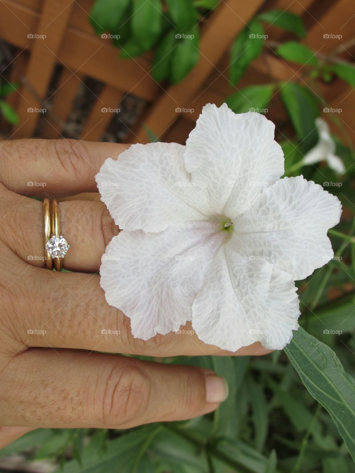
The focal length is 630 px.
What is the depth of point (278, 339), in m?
0.16
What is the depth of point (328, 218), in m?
0.16
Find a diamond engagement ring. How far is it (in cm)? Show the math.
Pixel: (53, 235)
Edge pixels: (47, 198), (57, 270)
Span in the image = sqrt((57 - 47)^2 + (270 - 198)^2) = 73 px
Real span ≈ 2.1 cm
Distance from the camera = focal length * real span / span in the image = 630 * 2.1 / 73 = 18.1 cm
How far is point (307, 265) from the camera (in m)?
0.16
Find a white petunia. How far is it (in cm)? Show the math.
Pixel: (213, 234)
Edge pixels: (203, 107), (233, 349)
Span in the image = sqrt((233 - 203)^2 + (349 - 107)^2) = 244 px
Real span ≈ 6.2 cm
Distance from the camera = focal length * real span / span in the image = 630 * 6.2 / 244 = 16.0 cm
